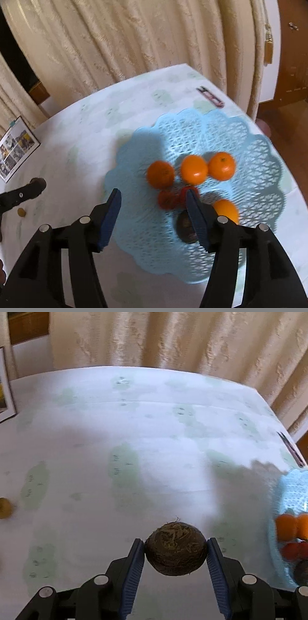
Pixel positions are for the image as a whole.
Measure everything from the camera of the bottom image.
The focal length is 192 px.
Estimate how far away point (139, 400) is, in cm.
31.6
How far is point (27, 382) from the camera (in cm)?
27.0
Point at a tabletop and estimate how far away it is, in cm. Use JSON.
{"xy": [121, 438], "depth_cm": 26.6}
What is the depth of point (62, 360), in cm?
40.6
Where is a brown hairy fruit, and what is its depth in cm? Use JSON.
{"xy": [176, 549], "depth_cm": 10.7}
